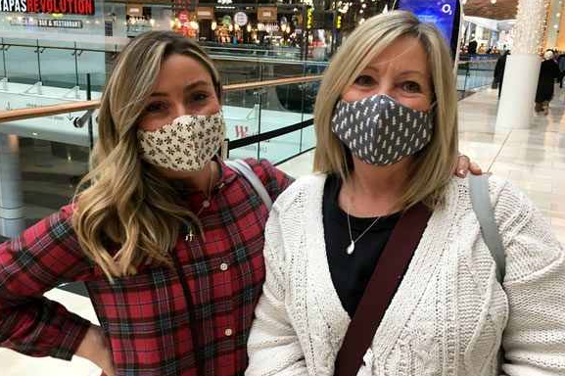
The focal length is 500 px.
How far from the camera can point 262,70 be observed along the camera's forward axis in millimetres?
7289

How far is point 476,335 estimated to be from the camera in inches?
39.9

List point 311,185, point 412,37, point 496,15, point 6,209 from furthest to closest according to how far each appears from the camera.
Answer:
point 496,15
point 6,209
point 311,185
point 412,37

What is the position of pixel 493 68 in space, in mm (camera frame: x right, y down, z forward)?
(10139, -5777, 24081)

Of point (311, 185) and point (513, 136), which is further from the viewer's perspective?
point (513, 136)

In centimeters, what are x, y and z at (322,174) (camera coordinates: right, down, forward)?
(11, -4, 134)

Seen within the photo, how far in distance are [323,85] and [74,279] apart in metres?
0.76

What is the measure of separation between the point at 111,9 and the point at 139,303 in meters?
16.7

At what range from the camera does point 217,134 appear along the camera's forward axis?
53.7 inches

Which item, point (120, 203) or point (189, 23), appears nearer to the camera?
point (120, 203)

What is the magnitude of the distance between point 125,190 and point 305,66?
7608 millimetres

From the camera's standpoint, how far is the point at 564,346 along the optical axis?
103 cm

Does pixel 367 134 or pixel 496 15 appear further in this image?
pixel 496 15

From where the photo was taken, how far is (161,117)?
4.16 feet

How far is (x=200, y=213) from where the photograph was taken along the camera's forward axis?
1.34m

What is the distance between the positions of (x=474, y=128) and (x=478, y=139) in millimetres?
1249

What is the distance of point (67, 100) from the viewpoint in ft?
25.9

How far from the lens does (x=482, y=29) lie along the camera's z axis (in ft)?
158

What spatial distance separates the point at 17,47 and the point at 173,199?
1284 cm

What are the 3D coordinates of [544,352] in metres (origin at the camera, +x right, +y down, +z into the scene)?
(0.55, 0.35, 1.05)

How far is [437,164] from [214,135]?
58 cm

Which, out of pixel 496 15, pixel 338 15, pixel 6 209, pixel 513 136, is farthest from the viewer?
pixel 496 15

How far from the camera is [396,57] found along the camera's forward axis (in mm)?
1088
